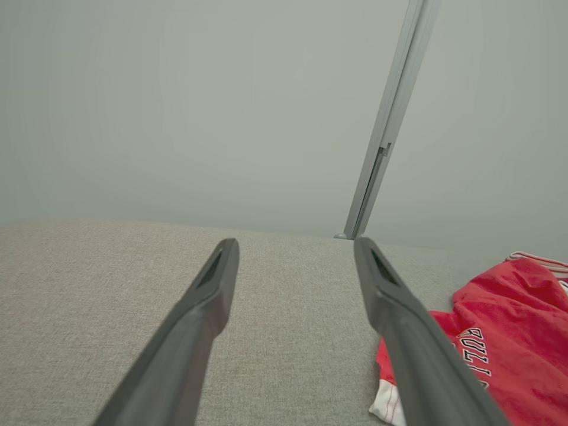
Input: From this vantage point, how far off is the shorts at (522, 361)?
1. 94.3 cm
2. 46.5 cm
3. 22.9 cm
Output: 3. 22.9 cm
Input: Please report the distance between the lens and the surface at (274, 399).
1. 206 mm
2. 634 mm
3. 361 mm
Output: 1. 206 mm
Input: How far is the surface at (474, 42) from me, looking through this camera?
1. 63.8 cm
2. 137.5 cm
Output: 1. 63.8 cm
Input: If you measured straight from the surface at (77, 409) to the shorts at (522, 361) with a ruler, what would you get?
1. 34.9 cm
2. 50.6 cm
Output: 1. 34.9 cm
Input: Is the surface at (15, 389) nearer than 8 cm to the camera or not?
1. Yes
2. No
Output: 2. No
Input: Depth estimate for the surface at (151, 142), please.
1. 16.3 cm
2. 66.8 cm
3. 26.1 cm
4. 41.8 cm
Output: 2. 66.8 cm
